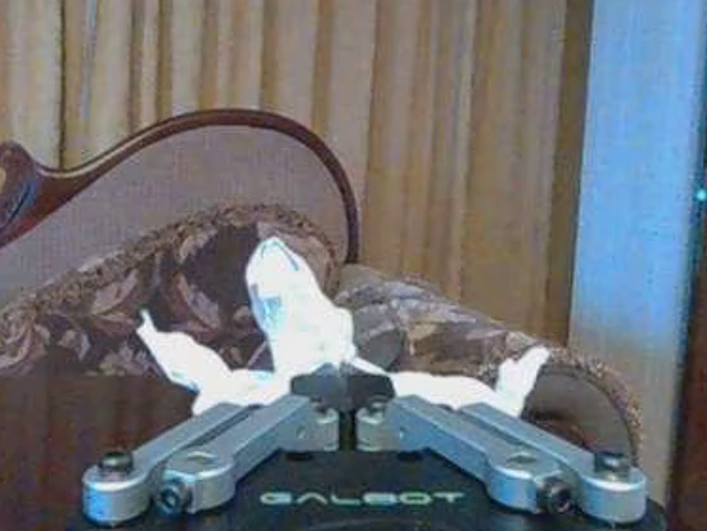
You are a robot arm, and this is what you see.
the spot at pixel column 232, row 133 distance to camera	1.71 metres
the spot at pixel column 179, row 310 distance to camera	1.44 metres
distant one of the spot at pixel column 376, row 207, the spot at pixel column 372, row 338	the spot at pixel column 376, row 207
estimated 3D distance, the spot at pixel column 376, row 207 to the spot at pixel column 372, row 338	1.45 metres
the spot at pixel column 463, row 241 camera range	2.51 metres
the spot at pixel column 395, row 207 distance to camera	2.47 metres
